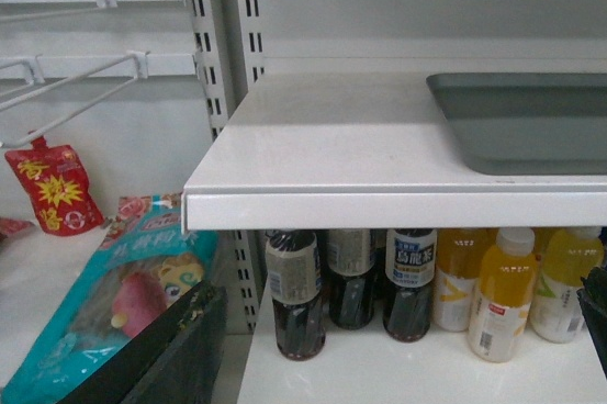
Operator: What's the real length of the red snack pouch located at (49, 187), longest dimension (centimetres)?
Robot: 15.7cm.
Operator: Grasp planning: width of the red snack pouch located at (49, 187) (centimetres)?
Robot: 9.4cm.
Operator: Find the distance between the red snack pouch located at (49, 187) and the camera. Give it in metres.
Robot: 0.678m.
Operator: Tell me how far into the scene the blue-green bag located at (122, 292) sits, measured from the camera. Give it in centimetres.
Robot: 53.7cm.
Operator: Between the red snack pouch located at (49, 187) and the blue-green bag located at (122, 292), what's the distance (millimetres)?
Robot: 269mm.
